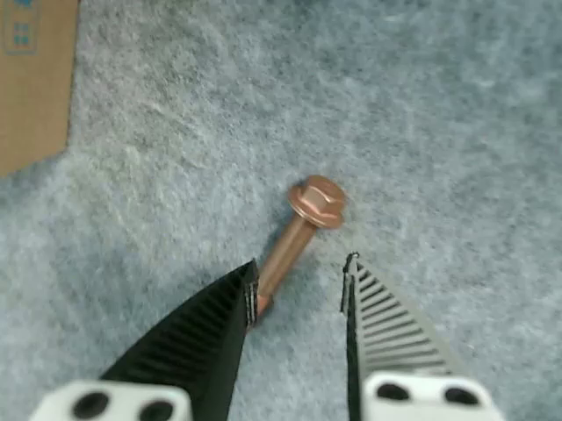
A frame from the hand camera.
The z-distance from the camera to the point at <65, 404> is 7.0 cm.
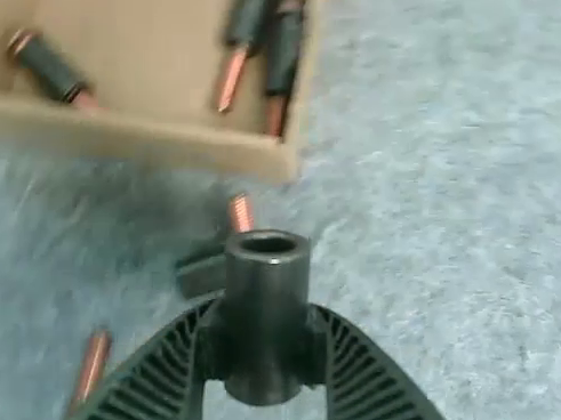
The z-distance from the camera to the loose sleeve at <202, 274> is 21.9 cm.
